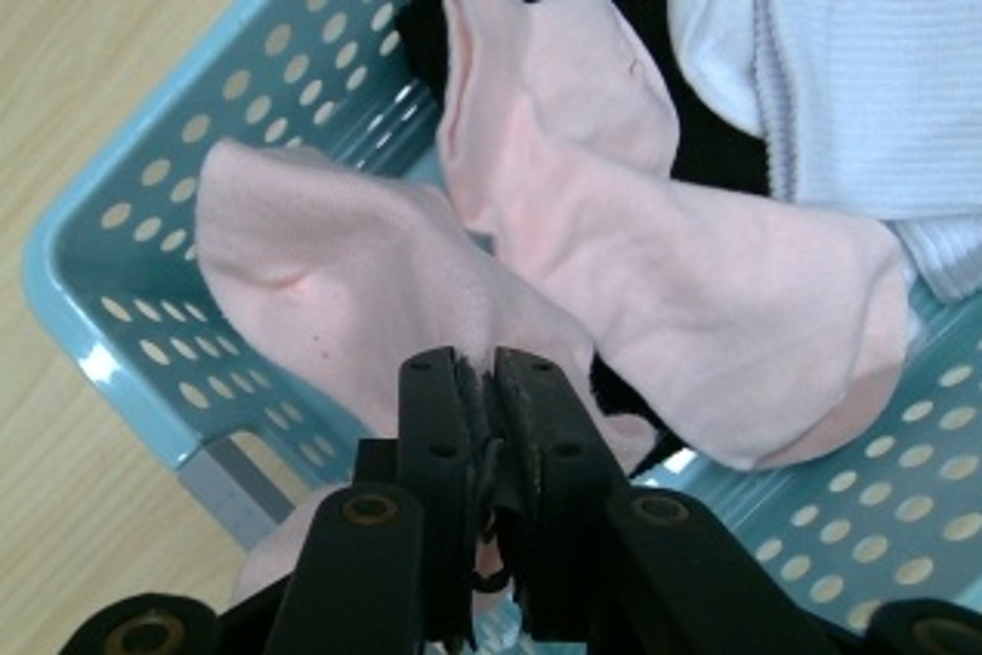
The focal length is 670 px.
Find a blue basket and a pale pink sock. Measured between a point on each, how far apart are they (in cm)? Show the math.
Blue basket: at (924, 514), depth ≈ 16.7 cm
Pale pink sock: at (733, 291), depth ≈ 18.0 cm
Offset across the image ≈ 7.1 cm
Depth offset = 18.0 − 16.7 = 1.3 cm
Total distance = √(offset across the image² + depth offset²) = √(7.1² + 1.3²) = 7.2 cm
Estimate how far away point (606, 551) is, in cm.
7.4
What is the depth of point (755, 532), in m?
0.21
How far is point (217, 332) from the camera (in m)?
0.22
